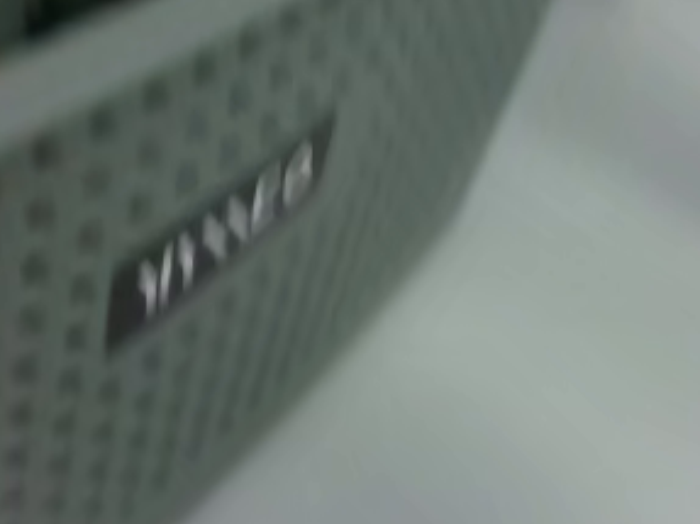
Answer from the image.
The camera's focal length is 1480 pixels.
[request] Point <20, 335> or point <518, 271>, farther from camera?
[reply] Point <518, 271>.
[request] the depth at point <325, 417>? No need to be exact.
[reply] 35 cm.
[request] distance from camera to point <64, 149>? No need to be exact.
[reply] 18 cm.
